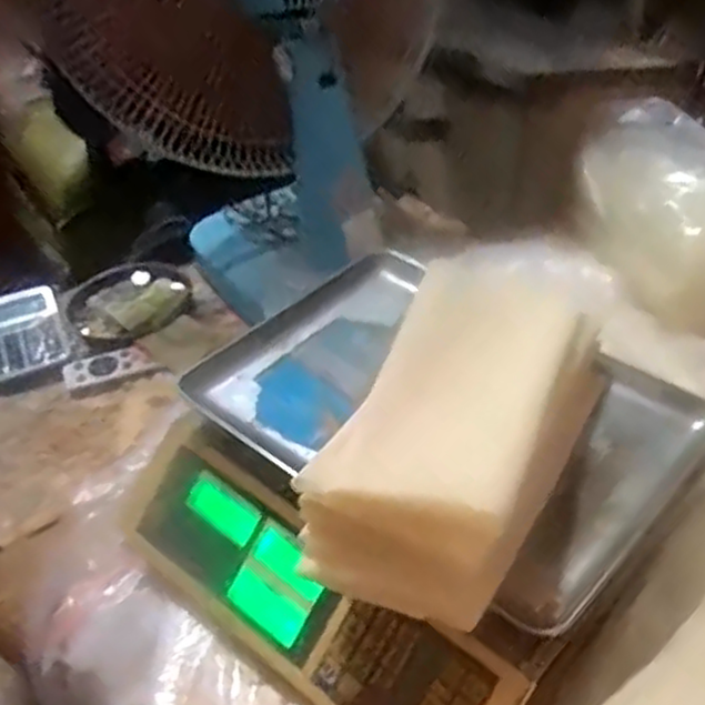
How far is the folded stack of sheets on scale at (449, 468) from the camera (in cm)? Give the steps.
Endpoints: (541, 277), (359, 599)
True size ~ 23.8 cm
Apparent size = sqrt((541 - 359)**2 + (599 - 277)**2) = 370 px
Focal length ~ 810 px
Depth = focal length * true size / apparent size = 810 * 23.8 / 370 = 52.1 cm
